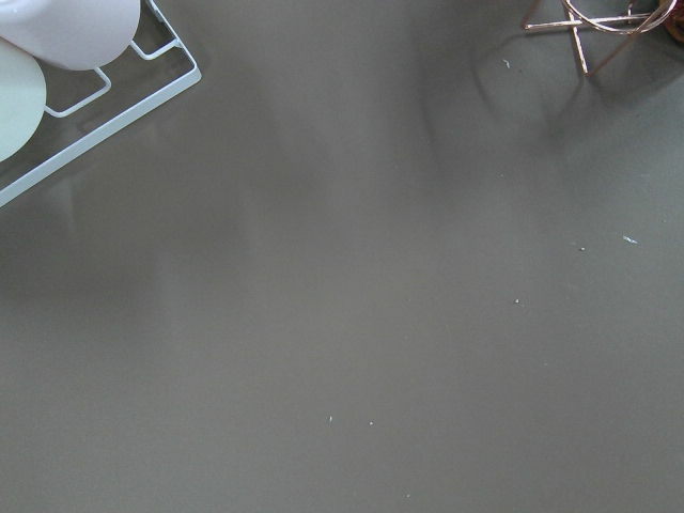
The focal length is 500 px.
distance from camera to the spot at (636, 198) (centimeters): 36
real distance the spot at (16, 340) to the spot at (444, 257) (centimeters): 29
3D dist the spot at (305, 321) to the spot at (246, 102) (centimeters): 16
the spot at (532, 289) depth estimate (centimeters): 35
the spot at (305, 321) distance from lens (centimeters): 34
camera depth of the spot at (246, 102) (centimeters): 36
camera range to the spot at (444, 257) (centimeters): 35
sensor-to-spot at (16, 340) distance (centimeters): 33
